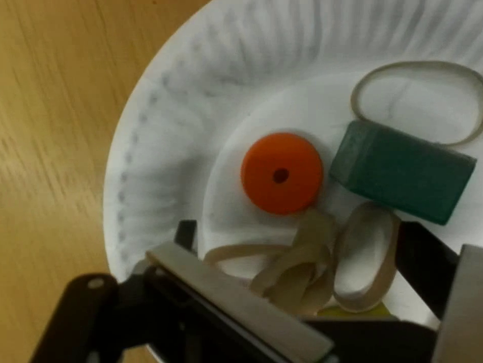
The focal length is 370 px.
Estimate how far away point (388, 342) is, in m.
0.09
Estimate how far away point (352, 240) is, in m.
0.18
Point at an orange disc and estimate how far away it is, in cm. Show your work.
Location: (281, 172)
Edges: (242, 183), (321, 163)
Size in the image = sqrt((321 - 242)^2 + (183 - 163)^2) = 81 px
Actual size ≈ 3.8 cm
Distance from the camera = focal length * actual size / size in the image = 370 * 3.8 / 81 = 17.4 cm
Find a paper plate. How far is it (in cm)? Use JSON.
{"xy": [252, 75], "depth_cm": 17.3}
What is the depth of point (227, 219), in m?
0.19
